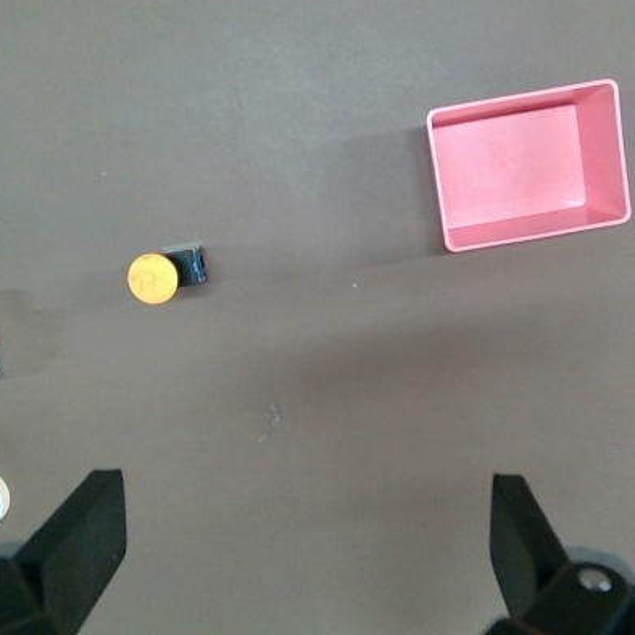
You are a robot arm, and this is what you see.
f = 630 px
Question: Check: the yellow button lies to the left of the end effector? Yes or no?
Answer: Yes.

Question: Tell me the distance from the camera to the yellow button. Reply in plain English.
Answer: It's 18.4 in away.

